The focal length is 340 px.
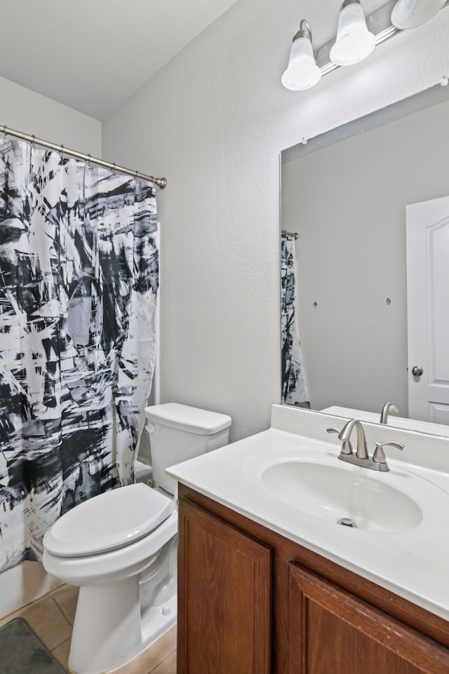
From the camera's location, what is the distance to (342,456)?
102 cm

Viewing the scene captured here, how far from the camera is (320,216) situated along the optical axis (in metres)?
1.26

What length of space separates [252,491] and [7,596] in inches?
52.5

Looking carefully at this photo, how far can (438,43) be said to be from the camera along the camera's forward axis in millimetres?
969

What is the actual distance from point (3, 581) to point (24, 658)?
32 cm

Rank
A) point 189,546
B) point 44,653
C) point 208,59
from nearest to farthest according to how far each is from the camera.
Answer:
1. point 189,546
2. point 44,653
3. point 208,59

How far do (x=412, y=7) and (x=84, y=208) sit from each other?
1416mm

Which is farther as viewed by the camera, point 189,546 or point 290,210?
point 290,210

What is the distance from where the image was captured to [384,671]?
57 centimetres

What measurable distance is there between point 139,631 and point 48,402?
95cm

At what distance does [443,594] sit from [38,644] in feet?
4.89

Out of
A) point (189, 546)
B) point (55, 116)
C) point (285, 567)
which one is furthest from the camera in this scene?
point (55, 116)

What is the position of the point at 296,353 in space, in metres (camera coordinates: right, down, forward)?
(0.28, 0.06, 1.31)

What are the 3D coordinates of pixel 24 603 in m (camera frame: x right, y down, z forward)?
(-0.86, 1.15, 1.47)

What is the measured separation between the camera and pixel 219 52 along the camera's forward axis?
1537 mm

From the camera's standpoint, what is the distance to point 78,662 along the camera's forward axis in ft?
3.84

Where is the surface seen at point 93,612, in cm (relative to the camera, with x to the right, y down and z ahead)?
(-45, 96, 119)

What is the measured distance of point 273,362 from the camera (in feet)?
4.51

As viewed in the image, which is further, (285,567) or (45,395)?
(45,395)

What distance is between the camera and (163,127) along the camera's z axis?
1852 millimetres

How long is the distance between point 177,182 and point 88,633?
1938 millimetres

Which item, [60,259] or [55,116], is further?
[55,116]

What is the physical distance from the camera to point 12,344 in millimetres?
1421
